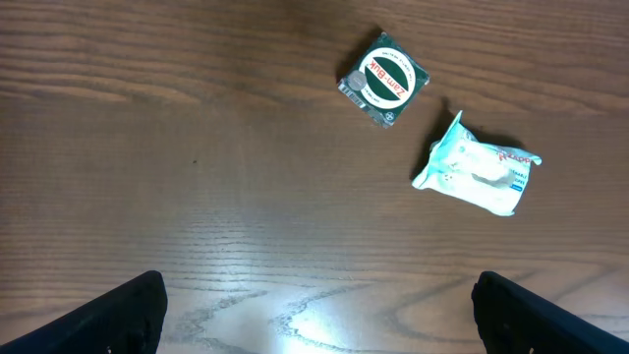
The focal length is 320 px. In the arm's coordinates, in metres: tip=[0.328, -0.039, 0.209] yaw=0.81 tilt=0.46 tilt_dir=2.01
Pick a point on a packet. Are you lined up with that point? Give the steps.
Packet: pixel (477, 171)
Spot straight below the gripper: (275, 206)
Error right in the picture: about 0.190 m
Error up in the picture: about 0.036 m
Picture right, in the arm's axes = (cos(yaw), sin(yaw)) = (cos(0.81), sin(0.81)) = (0.689, 0.724)
Picture up, in the arm's axes = (-sin(yaw), cos(yaw)) = (-0.724, 0.689)
Move = error right * picture right + error up * picture up = 0.190 * (0.689, 0.724) + 0.036 * (-0.724, 0.689) = (0.105, 0.162) m
New position = tip + move = (0.328, -0.039) + (0.105, 0.162) = (0.433, 0.123) m
Distance to move = sqrt(0.105^2 + 0.162^2) = 0.193 m
Lined up (within 0.02 m)? 0.193 >= 0.02, so no
